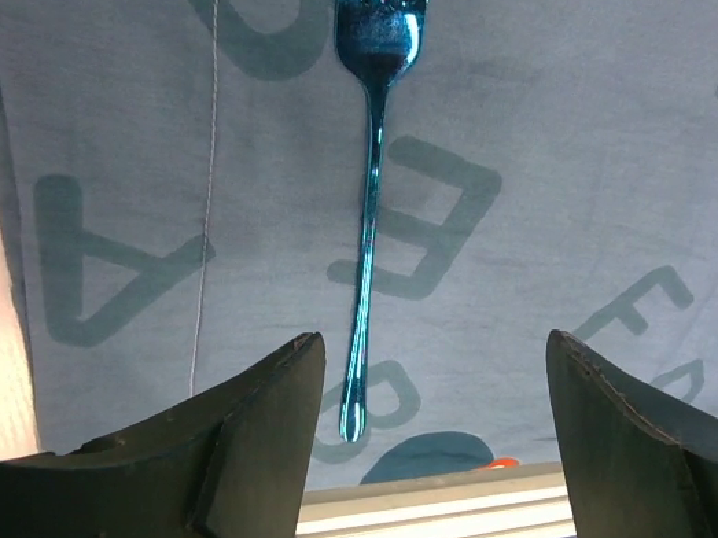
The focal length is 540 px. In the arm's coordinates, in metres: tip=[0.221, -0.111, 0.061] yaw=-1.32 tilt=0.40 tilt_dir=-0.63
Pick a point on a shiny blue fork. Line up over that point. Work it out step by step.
Shiny blue fork: at (378, 18)
Where the gripper would land: (391, 255)
Gap right in the image ≈ -0.001 m
Gap up in the image ≈ 0.077 m
Image right, in the arm's axes = (cos(yaw), sin(yaw)) = (cos(-1.32), sin(-1.32)) = (0.248, -0.969)
Image up, in the arm's axes = (-sin(yaw), cos(yaw)) = (0.969, 0.248)
Move = gap right * image right + gap up * image up = -0.001 * (0.248, -0.969) + 0.077 * (0.969, 0.248) = (0.074, 0.020) m
New position = tip + move = (0.221, -0.111) + (0.074, 0.020) = (0.295, -0.091) m
Length of the move = sqrt(0.074^2 + 0.020^2) = 0.077 m
Already lined up (within 0.02 m)? 0.077 >= 0.02, so no
